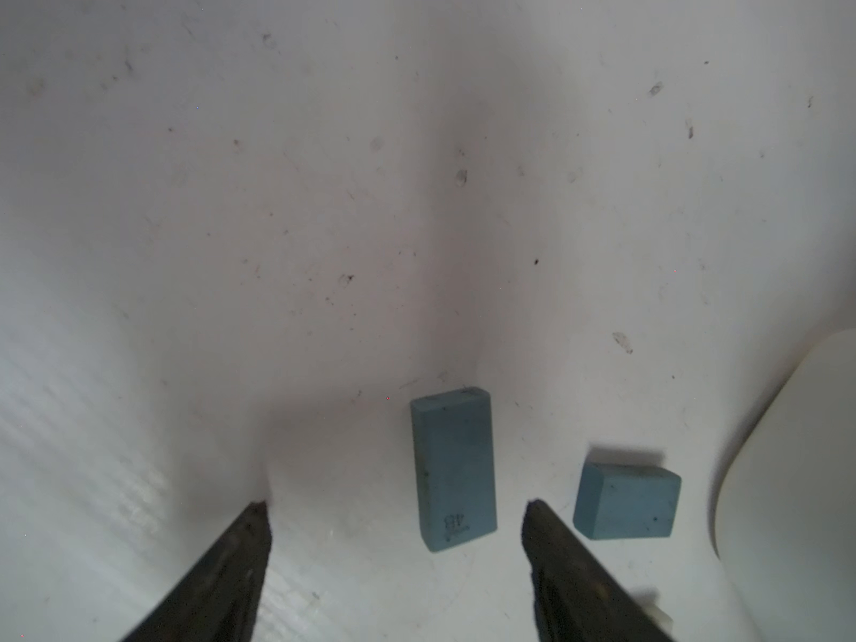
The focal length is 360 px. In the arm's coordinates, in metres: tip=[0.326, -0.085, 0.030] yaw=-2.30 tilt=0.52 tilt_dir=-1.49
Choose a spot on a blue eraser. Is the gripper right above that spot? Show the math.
Blue eraser: pixel (453, 466)
Where the gripper would land: (369, 479)
Offset right in the image ≈ 0.024 m
Offset up in the image ≈ 0.004 m
Image right, in the arm's axes = (cos(yaw), sin(yaw)) = (cos(-2.30), sin(-2.30)) = (-0.666, -0.746)
Image up, in the arm's axes = (-sin(yaw), cos(yaw)) = (0.746, -0.666)
Move = offset right × image right + offset up × image up = 0.024 × (-0.666, -0.746) + 0.004 × (0.746, -0.666) = (-0.013, -0.021) m
New position = tip + move = (0.326, -0.085) + (-0.013, -0.021) = (0.313, -0.106) m
Distance to move = √((-0.013)² + (-0.021)²) = 0.025 m
Lined up (within 0.02 m)? 0.025 ≥ 0.02, so no
